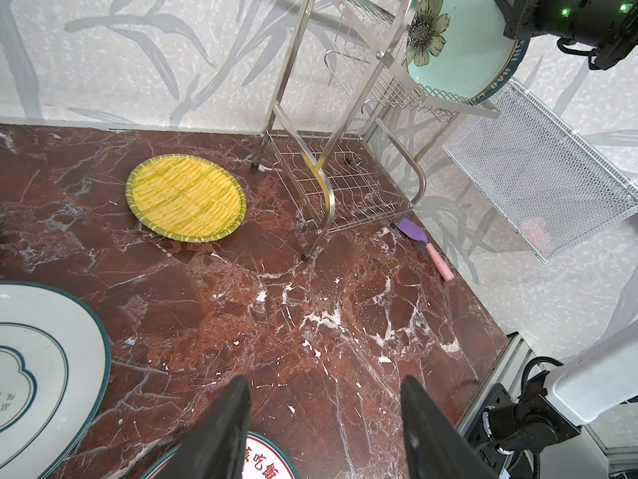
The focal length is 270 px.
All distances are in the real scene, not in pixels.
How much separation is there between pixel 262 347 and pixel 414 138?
73.2cm

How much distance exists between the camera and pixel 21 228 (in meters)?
0.348

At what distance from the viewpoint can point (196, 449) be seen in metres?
0.065

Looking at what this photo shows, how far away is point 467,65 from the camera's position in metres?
0.482

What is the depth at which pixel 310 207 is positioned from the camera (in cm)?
48.7

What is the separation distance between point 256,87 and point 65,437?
61.7 centimetres

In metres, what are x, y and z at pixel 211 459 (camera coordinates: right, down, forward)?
(-0.026, 0.050, 0.066)

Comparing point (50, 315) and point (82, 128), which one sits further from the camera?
point (82, 128)

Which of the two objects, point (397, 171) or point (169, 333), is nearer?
point (169, 333)

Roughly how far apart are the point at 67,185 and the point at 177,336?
10.42 inches

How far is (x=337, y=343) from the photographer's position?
456mm

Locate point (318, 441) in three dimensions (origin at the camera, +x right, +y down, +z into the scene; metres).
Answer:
(0.000, 0.254, 0.363)

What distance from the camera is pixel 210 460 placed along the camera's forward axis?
66 millimetres

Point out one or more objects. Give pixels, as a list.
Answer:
- white ringed plate (10, 373)

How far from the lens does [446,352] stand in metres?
0.555

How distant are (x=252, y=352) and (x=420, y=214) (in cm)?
67.9

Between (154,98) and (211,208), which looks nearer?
(211,208)

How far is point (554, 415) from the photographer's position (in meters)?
0.393
